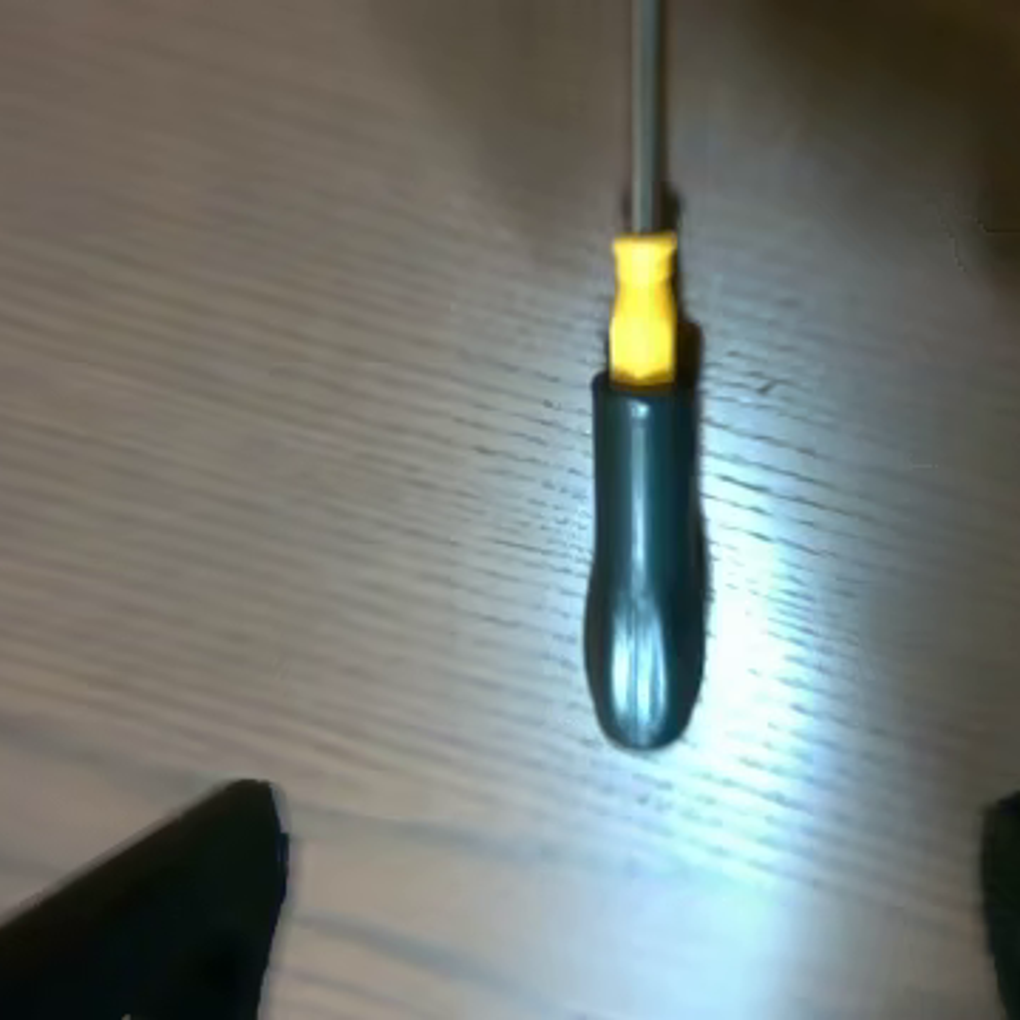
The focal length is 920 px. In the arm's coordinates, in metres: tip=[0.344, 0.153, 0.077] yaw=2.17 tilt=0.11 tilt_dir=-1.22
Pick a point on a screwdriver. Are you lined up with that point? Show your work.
Screwdriver: at (647, 582)
Where the gripper would land: (679, 526)
Offset right in the picture ≈ -0.005 m
Offset up in the picture ≈ -0.011 m
Picture right, in the arm's axes = (cos(yaw), sin(yaw)) = (cos(2.17), sin(2.17)) = (-0.564, 0.826)
Picture up, in the arm's axes = (-sin(yaw), cos(yaw)) = (-0.826, -0.564)
Move = offset right × picture right + offset up × picture up = -0.005 × (-0.564, 0.826) + (-0.011) × (-0.826, -0.564) = (0.012, 0.002) m
Goal = tip + move = (0.344, 0.153) + (0.012, 0.002) = (0.356, 0.155) m
Distance to move = √(0.012² + 0.002²) = 0.012 m
Lined up (within 0.02 m)? 0.012 < 0.02, so yes
